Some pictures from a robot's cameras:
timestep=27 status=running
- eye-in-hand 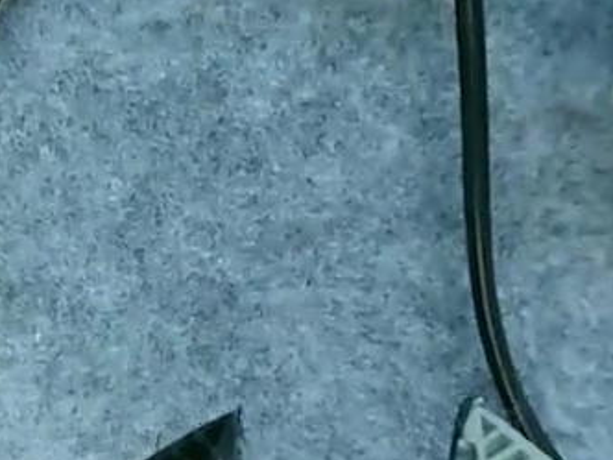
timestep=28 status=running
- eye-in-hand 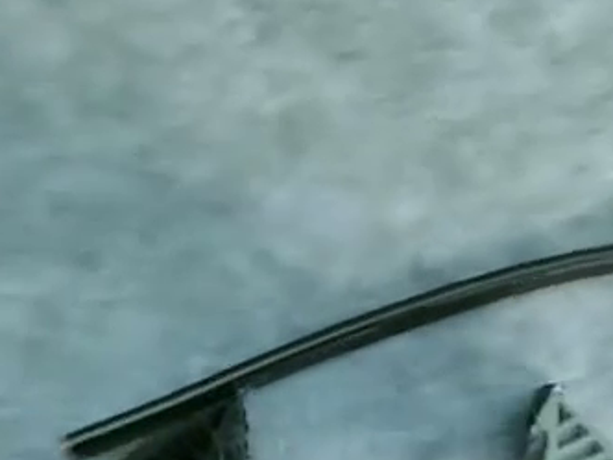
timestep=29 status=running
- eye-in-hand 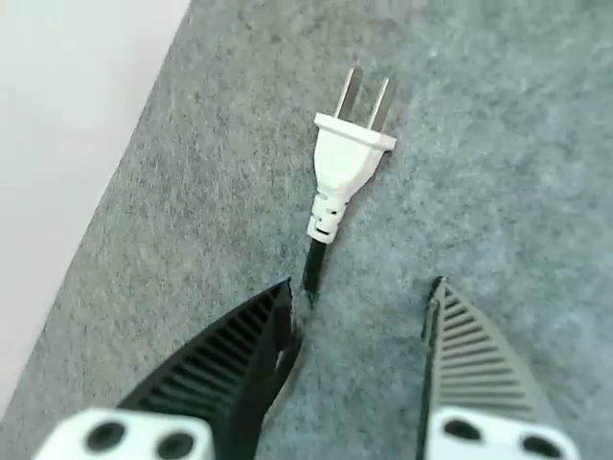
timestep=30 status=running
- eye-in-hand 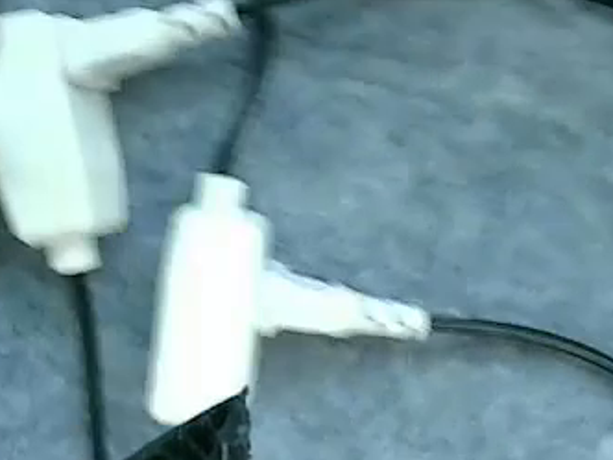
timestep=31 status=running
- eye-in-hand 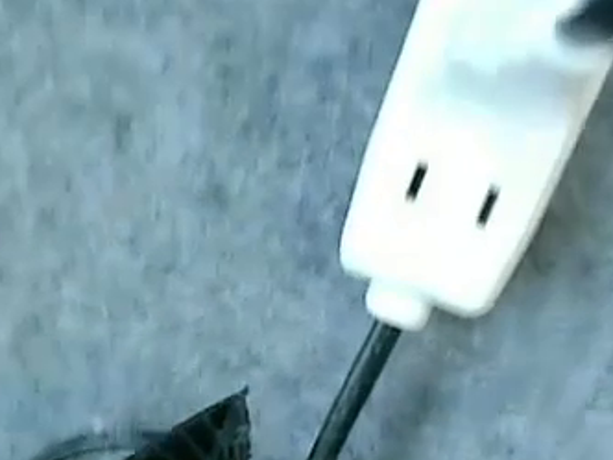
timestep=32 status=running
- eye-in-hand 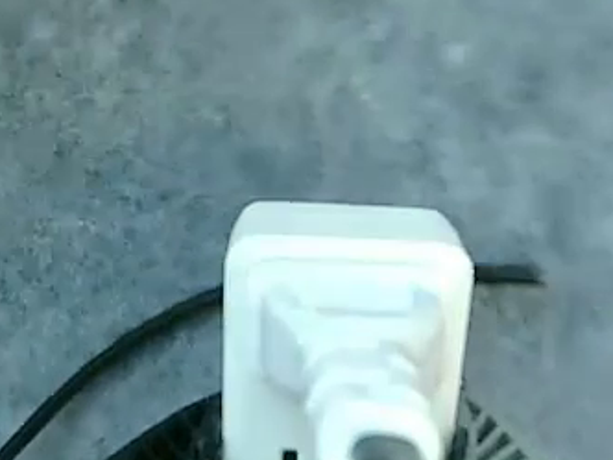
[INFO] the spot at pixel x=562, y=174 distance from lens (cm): 14
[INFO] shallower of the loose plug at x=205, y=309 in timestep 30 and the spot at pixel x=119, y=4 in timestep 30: loose plug at x=205, y=309 in timestep 30
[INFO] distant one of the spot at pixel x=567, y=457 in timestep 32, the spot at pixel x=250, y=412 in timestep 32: spot at pixel x=567, y=457 in timestep 32
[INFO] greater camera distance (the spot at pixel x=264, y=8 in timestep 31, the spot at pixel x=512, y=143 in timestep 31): spot at pixel x=264, y=8 in timestep 31
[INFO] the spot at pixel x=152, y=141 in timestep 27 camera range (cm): 17
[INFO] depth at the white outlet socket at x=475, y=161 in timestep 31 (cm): 13
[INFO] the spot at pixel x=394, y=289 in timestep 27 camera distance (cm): 14
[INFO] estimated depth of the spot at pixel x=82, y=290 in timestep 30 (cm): 21
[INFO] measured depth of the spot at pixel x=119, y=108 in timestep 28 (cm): 13
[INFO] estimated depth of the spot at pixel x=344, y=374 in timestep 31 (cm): 17
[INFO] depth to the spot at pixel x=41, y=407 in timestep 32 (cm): 16
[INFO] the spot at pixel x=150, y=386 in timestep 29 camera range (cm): 9
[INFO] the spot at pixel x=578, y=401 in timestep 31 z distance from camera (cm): 16
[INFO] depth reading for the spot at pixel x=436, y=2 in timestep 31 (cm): 12
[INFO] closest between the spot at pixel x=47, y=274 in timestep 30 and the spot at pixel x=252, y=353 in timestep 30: spot at pixel x=252, y=353 in timestep 30
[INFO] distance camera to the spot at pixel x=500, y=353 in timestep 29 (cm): 9
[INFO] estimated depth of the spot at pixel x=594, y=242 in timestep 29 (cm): 10
